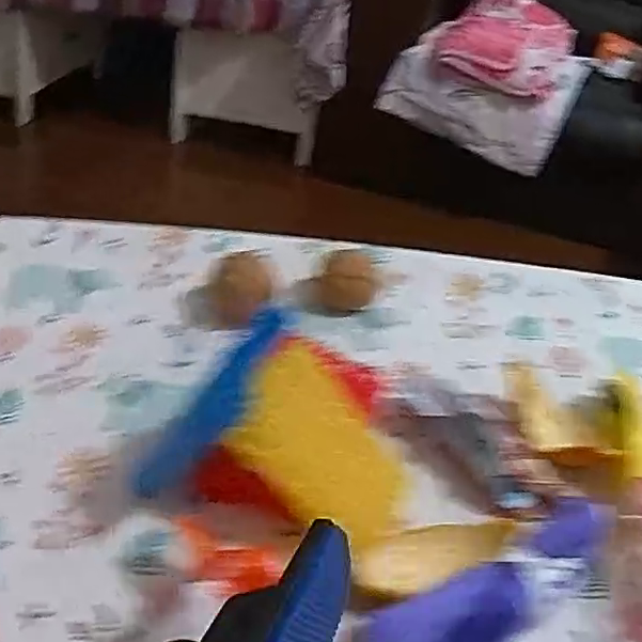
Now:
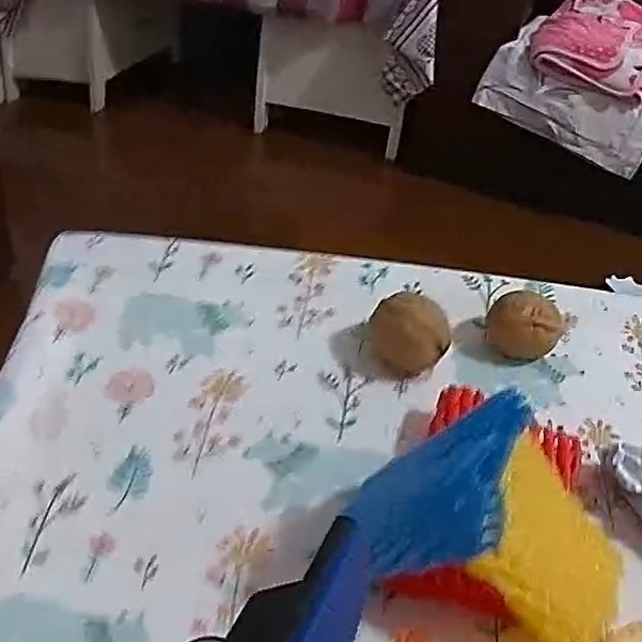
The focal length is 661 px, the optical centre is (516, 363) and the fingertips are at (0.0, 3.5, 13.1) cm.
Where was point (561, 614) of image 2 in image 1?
[334, 510]
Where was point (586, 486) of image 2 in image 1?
[392, 416]
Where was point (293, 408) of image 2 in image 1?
[139, 353]
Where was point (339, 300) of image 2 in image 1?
[189, 265]
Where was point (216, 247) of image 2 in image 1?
[92, 224]
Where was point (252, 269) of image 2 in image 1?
[120, 242]
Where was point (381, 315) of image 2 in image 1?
[219, 275]
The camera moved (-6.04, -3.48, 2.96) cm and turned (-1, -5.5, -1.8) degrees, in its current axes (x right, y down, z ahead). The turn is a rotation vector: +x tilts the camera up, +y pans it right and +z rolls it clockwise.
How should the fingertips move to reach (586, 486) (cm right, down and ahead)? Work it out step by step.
Match in image 1: (392, 416)
Lens distortion: small
Without the rotation = (392, 416) rotated by (1, 5.5, 1.8) degrees = (455, 401)
Shift in x = 455 - 586 = -131 px
Pixels from centre = 455 - 516 = -61 px
Depth = (focal length * move right - pixels from centre * move ahead) / shift = (661 * (-6.04) - (-61) * 2.96) / (-131) = (-3992.44 - (-180.56)) / (-131) = -3811.88 / (-131) = 29.1 cm
Right of the camera = (x - centre x) * depth / focal length = (586 - 516) * 29.1 / 661 = 3.1 cm
Down from the camera = (y - centre y) * depth / focal length = (486 - 363) * 29.1 / 661 = 5.4 cm
Offset = (right, down, depth) - fingertips = (3.1, 5.4, 29.1) - (0.0, 3.5, 13.1) = (3.1, 1.9, 16.0) cm
Is that point where the fingertips would close? no
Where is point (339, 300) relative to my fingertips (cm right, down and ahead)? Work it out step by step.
Match in image 1: (189, 265)
Lens distortion: too large to triangulate
Estimated depth ~ 32.5 cm
Right of the camera ~ -9.0 cm
Down from the camera ~ -3.2 cm
Offset = (right, down, depth) - fingertips = (-9.0, -3.2, 32.5) - (0.0, 3.5, 13.1) = (-9.0, -6.7, 19.4) cm
Is that point where the fingertips would close? no
